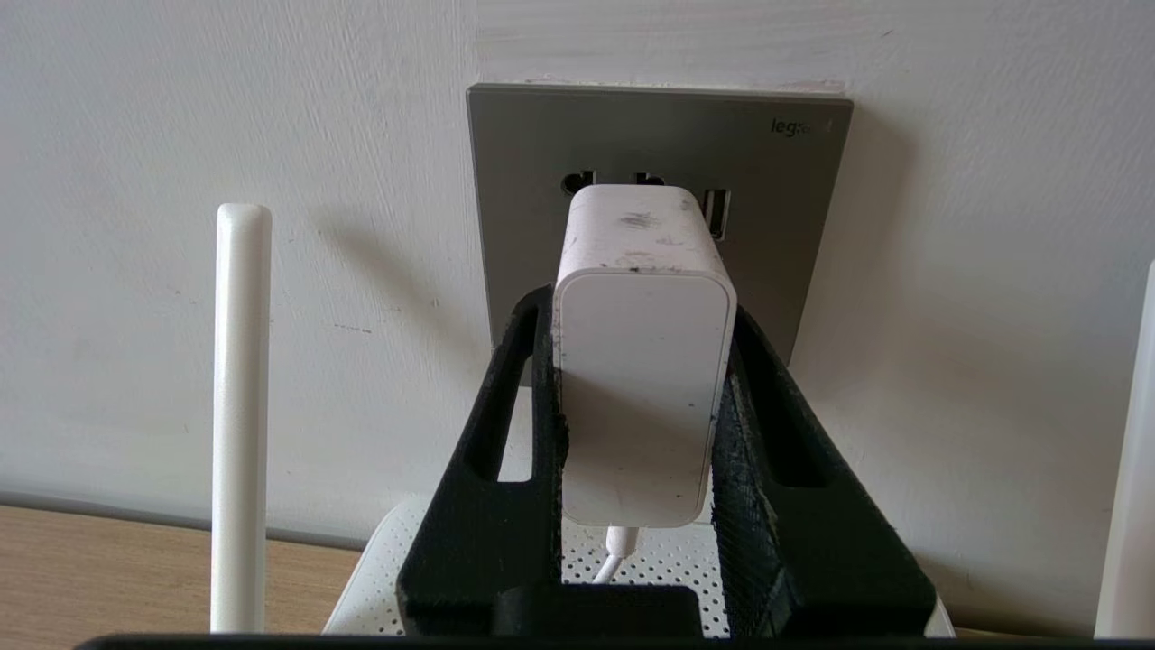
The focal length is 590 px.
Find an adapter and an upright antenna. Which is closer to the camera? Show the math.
Adapter: at (643, 360), depth ≈ 10.0 cm
Upright antenna: at (241, 406), depth ≈ 15.5 cm
Compare the depths: 10.0 < 15.5
Closer: adapter
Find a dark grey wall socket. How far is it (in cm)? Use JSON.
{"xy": [660, 135], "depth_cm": 12.6}
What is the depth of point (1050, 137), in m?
0.12
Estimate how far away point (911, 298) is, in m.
0.14
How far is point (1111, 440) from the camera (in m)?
0.16
